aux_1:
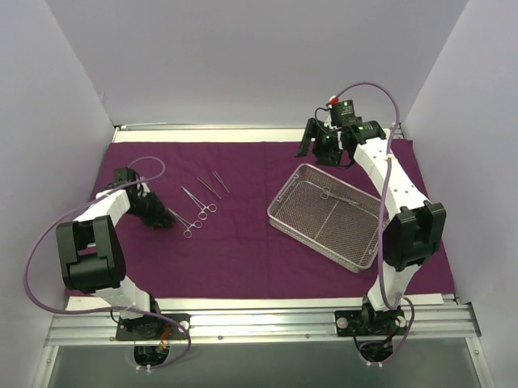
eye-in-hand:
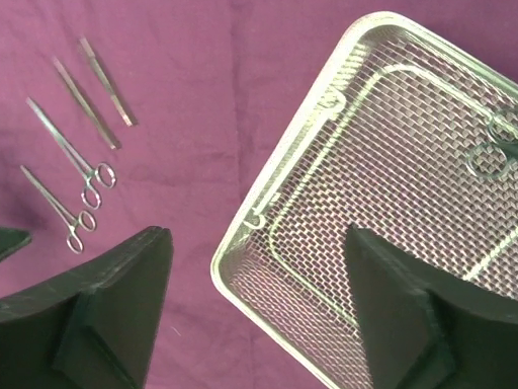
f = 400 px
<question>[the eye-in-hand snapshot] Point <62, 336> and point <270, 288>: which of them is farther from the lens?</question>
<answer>point <270, 288></answer>
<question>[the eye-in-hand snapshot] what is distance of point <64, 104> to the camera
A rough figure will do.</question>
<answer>46 cm</answer>
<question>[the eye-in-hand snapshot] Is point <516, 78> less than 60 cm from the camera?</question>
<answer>yes</answer>
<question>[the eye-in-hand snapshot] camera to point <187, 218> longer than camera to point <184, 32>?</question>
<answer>yes</answer>
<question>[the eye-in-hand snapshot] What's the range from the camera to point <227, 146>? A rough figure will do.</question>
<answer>38 cm</answer>
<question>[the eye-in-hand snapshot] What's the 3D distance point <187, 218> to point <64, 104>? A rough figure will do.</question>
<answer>20 cm</answer>
